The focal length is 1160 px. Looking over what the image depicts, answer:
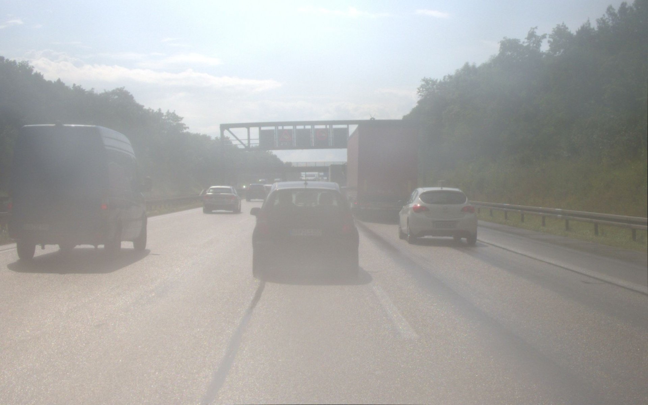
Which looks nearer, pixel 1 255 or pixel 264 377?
pixel 264 377

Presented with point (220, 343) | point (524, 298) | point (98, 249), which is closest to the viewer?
point (220, 343)

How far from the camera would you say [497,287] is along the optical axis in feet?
57.0

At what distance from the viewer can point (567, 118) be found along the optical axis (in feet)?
230

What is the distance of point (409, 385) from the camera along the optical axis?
8.66 meters

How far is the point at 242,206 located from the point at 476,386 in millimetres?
52258

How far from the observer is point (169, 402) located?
26.5ft

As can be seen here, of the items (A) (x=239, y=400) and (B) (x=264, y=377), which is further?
(B) (x=264, y=377)

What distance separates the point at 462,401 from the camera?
26.9 feet

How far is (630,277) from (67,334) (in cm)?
1088

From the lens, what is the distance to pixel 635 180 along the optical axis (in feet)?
145

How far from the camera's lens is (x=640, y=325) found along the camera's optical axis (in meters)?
12.9

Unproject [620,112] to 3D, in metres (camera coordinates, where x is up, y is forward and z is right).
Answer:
(4.29, 58.53, 15.10)

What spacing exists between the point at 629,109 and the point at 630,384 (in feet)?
169

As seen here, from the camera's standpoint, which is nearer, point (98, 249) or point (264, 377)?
point (264, 377)

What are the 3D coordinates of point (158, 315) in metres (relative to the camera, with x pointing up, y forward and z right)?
(-1.36, 13.61, -1.92)

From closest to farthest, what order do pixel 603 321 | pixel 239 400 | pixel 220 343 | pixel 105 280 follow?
pixel 239 400, pixel 220 343, pixel 603 321, pixel 105 280

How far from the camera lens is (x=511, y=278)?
1877 cm

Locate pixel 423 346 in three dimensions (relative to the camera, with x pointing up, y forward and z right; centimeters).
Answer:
(-138, 1083, 95)

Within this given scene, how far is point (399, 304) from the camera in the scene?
14753 mm

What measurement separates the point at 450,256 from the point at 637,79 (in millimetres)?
38044

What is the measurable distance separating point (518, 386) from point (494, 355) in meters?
1.45

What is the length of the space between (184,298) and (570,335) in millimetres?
5784
